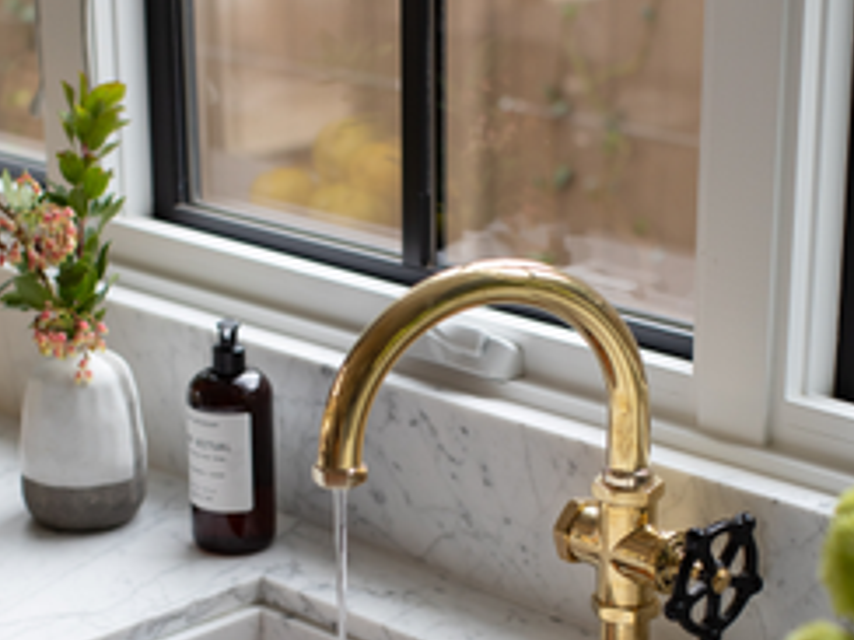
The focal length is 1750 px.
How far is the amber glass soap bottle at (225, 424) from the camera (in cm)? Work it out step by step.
Endpoints: (226, 321), (234, 555)
Actual span: about 19.8 cm
Apparent span = sqrt((234 - 226)^2 + (555 - 321)^2) = 234 px
Distance from the camera = focal length * actual span / apparent span = 1750 * 19.8 / 234 = 148.1 cm
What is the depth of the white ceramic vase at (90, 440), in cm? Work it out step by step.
Endpoints: (93, 352), (92, 532)
Actual span: about 15.8 cm
Apparent span = sqrt((93 - 92)^2 + (532 - 352)^2) = 180 px
Distance from the camera = focal length * actual span / apparent span = 1750 * 15.8 / 180 = 153.6 cm
